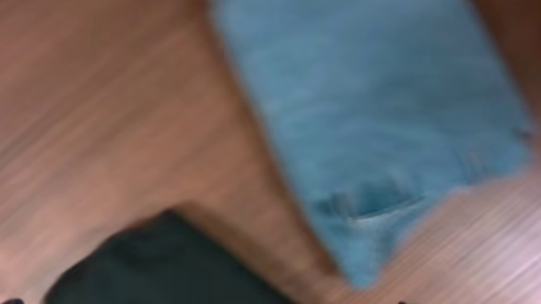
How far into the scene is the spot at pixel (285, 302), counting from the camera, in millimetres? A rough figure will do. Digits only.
326
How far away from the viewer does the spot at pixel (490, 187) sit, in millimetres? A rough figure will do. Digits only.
363
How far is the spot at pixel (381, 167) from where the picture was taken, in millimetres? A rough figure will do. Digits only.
328
